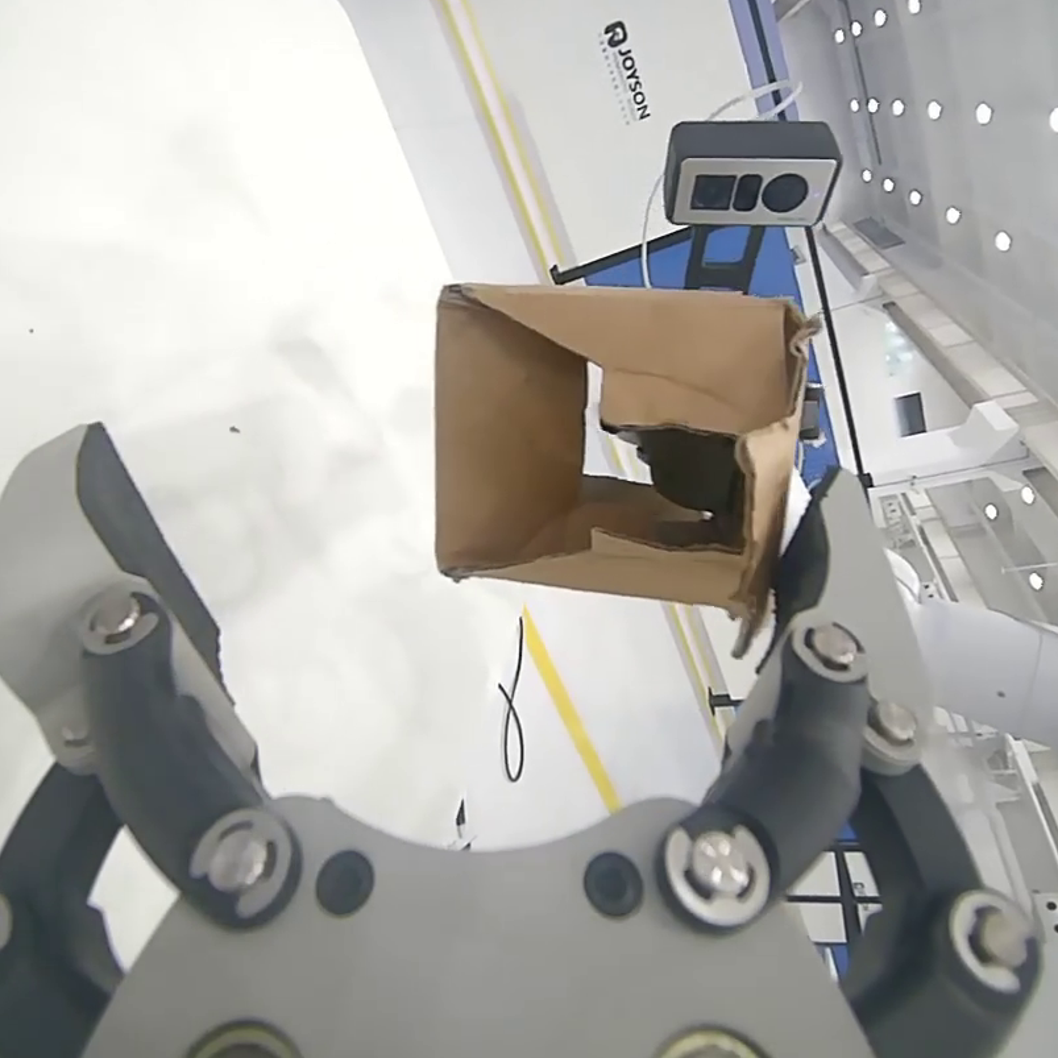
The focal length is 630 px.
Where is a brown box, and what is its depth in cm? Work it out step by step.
Position in the image: (702, 377)
Opposite edges: (586, 589), (630, 289)
Size in the image = sqrt((630 - 586)**2 + (589 - 289)**2) = 303 px
True size ~ 7.6 cm
Distance = focal length * true size / size in the image = 630 * 7.6 / 303 = 15.8 cm
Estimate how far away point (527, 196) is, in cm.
289.8
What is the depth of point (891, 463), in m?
5.771
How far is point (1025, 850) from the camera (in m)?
3.918
